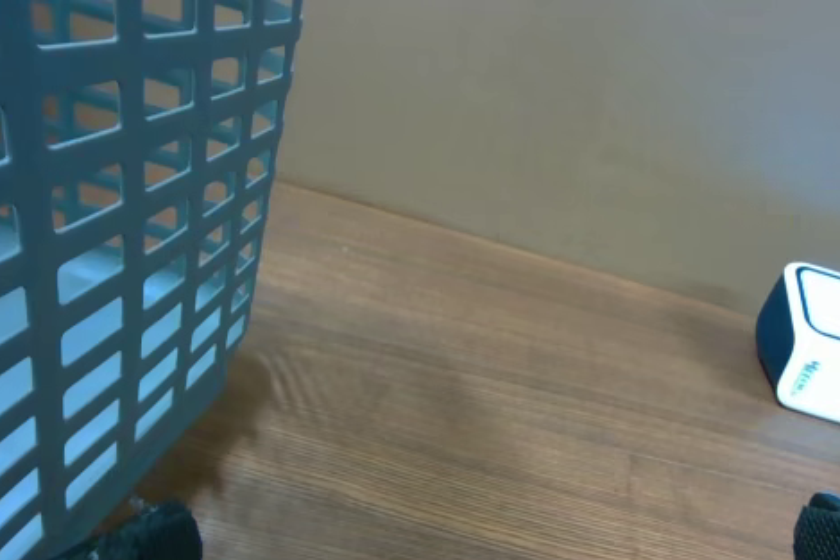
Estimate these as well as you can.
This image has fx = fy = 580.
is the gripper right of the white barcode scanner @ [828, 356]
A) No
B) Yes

A)

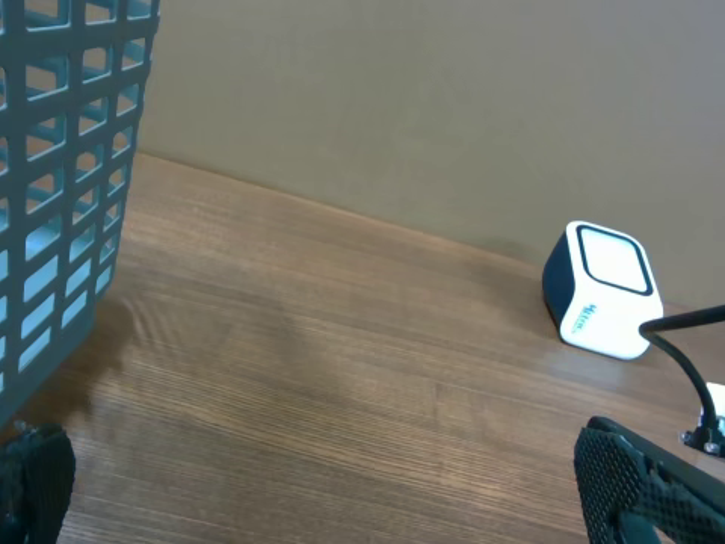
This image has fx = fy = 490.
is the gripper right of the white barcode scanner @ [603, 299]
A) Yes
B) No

B)

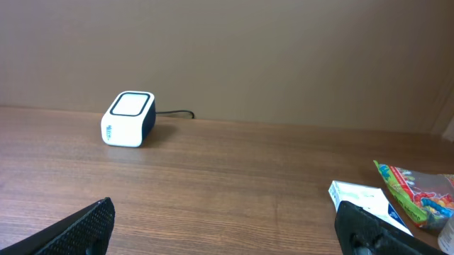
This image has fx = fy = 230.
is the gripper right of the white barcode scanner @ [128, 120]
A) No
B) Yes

B)

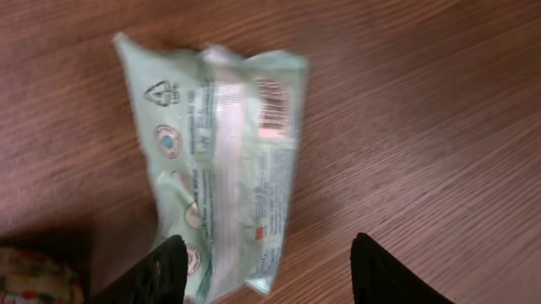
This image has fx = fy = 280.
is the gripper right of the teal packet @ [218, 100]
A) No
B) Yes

B)

